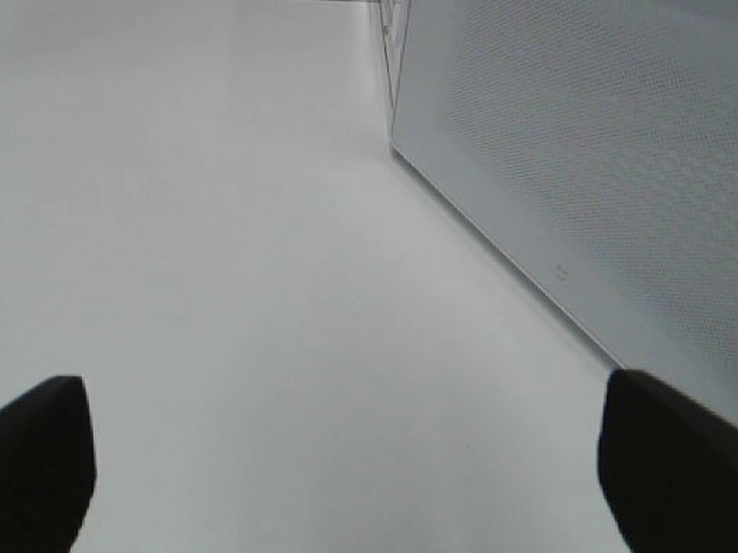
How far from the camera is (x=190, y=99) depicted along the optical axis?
57.1 cm

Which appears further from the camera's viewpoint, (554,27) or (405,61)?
(405,61)

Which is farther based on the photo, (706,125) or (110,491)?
(110,491)

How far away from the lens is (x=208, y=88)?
0.582 meters

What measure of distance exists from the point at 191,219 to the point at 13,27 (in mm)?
303

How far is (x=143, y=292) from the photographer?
17.45 inches

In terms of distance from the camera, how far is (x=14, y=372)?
0.399 meters

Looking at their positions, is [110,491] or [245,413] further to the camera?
[245,413]

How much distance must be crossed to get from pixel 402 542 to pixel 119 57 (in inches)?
18.50

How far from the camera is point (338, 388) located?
16.15 inches

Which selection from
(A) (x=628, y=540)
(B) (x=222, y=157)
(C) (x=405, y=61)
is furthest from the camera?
(B) (x=222, y=157)

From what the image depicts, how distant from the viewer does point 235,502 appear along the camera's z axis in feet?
1.189

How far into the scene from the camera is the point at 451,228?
49.8 cm

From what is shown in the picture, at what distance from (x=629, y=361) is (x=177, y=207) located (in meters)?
0.314

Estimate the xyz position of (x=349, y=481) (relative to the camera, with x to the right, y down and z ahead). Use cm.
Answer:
(-1.0, 10.8, 37.5)

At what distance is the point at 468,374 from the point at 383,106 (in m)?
0.261

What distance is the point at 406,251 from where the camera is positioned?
48.2 centimetres

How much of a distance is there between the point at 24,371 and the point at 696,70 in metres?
0.381

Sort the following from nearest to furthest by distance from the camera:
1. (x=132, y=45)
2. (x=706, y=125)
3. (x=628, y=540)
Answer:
1. (x=628, y=540)
2. (x=706, y=125)
3. (x=132, y=45)

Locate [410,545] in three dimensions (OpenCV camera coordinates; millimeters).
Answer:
(20, 133, 357)

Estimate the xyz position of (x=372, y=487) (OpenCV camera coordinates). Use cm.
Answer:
(0.2, 11.0, 37.4)

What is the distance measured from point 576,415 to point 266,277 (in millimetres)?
207

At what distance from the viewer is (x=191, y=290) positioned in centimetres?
44.7
